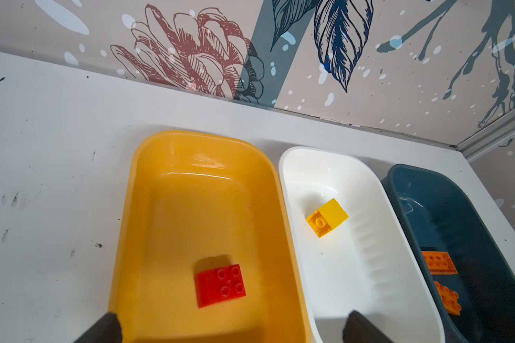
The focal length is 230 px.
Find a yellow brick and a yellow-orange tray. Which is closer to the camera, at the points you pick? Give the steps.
Yellow brick: at (327, 216), depth ≈ 31.0 cm
Yellow-orange tray: at (151, 173), depth ≈ 28.2 cm
Depths: 28.2 < 31.0
Closer to the camera: yellow-orange tray
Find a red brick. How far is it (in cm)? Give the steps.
Pixel: (220, 285)
Opposite edges: (196, 290), (242, 279)
Apparent size = √((242 − 196)² + (290 − 279)²) = 47 px
Actual size ≈ 5.0 cm
Depth = focal length × actual size / apparent size = 230 × 5.0 / 47 = 24.5 cm
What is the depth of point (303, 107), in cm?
49.6
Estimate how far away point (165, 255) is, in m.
0.26
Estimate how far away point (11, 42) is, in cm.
35.0
